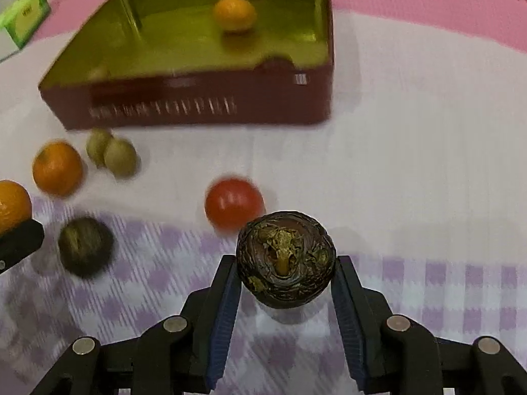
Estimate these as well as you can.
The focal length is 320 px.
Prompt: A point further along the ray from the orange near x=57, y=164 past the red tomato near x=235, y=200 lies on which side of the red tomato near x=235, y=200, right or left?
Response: right

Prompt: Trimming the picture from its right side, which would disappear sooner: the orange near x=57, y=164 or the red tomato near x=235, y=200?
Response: the red tomato

